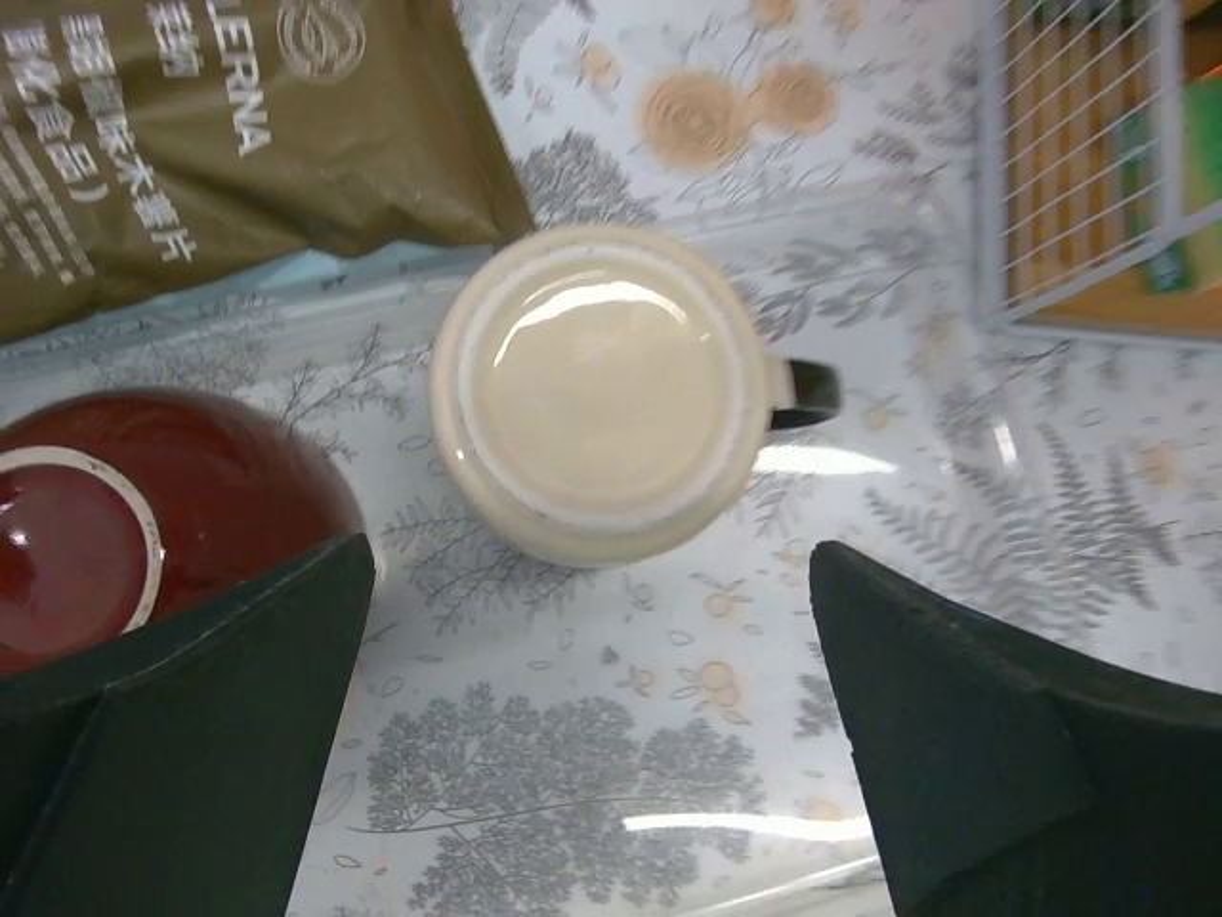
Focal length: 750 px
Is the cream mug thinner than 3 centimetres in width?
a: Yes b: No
b: No
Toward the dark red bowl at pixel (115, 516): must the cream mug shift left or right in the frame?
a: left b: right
a: left
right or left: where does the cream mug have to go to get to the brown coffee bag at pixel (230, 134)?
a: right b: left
b: left
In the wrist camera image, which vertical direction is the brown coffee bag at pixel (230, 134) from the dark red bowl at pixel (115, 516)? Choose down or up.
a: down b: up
b: up
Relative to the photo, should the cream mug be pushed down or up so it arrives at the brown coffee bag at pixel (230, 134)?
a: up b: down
a: up
